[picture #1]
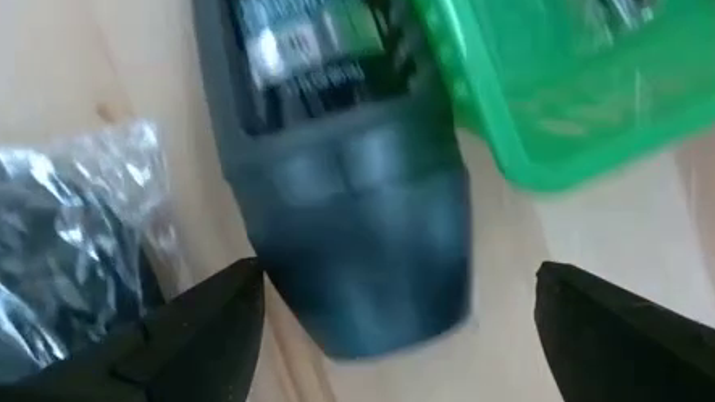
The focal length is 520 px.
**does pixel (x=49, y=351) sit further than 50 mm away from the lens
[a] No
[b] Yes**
b

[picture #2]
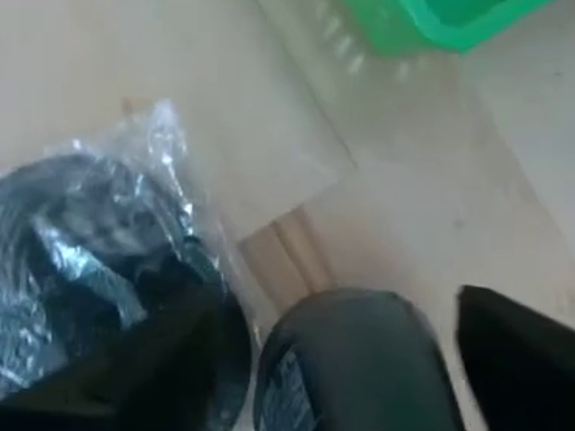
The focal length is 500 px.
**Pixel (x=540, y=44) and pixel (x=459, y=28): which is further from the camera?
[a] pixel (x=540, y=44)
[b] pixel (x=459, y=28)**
a

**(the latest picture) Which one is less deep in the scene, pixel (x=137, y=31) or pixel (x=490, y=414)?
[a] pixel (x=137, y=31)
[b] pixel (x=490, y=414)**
b

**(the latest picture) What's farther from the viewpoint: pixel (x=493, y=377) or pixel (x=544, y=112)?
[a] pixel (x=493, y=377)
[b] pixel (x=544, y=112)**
b

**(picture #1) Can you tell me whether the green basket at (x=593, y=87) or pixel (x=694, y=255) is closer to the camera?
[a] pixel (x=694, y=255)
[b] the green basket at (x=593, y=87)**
b

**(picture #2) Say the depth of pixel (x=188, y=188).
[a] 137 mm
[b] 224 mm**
a

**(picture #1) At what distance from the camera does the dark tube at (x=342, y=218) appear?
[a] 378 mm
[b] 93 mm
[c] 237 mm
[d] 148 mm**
b

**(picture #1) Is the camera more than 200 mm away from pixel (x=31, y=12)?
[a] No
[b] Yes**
a

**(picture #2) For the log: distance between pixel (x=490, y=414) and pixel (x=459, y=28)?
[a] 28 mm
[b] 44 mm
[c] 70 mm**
c

